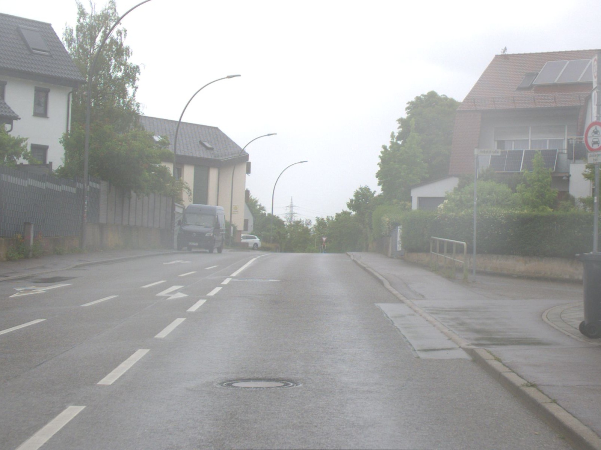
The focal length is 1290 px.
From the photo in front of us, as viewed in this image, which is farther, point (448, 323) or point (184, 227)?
point (184, 227)

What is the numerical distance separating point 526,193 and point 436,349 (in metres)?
35.1

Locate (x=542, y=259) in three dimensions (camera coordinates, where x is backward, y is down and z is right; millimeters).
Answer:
(-38878, 1035, 7314)

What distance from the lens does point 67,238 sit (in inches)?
1739

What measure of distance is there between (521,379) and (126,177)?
1792 inches

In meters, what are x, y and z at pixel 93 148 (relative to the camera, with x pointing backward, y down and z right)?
(-54.36, -3.21, -8.74)

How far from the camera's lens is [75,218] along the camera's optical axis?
45937 millimetres

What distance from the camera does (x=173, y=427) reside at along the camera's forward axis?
30.4 ft

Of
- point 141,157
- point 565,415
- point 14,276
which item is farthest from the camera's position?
point 141,157

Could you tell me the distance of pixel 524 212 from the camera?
39209 millimetres

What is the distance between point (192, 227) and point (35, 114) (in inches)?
495

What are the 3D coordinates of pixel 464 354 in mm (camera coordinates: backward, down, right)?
(-14233, 1429, 1819)

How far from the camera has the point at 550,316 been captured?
1959 cm

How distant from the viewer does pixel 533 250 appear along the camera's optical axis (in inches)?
1543

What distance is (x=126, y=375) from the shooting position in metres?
12.1

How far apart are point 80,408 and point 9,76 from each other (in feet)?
167

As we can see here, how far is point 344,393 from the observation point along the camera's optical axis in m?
11.1

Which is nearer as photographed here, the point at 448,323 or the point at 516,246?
the point at 448,323

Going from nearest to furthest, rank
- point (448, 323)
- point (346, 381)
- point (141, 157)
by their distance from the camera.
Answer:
1. point (346, 381)
2. point (448, 323)
3. point (141, 157)

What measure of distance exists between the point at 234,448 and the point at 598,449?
232 centimetres

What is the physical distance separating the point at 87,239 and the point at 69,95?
15746 millimetres

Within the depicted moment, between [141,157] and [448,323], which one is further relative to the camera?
[141,157]

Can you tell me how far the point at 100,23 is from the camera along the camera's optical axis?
253 feet
